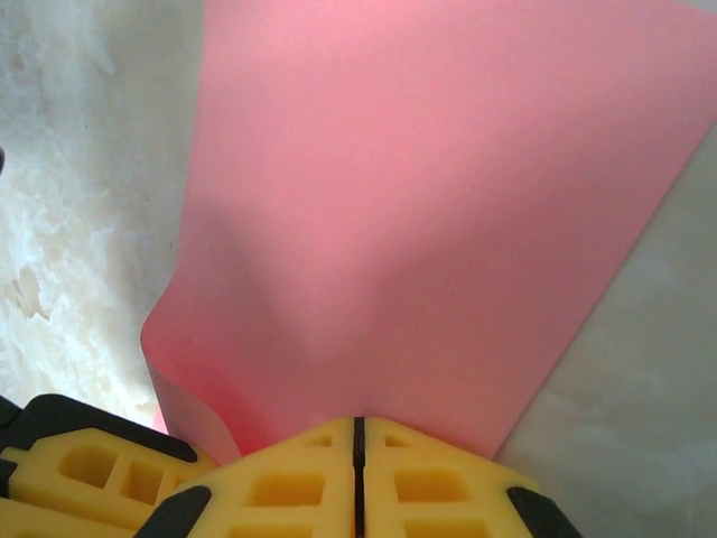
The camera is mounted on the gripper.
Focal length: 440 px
The distance from the camera to point 176,483 minus the distance to point 393,489 comes out to 4 centimeters.
The camera sees point 560,379 at a depth of 7 centimeters.
From the lens, point 468,103 is about 7 centimeters away.
Point 61,212 lies at roughly 17 centimeters from the camera.
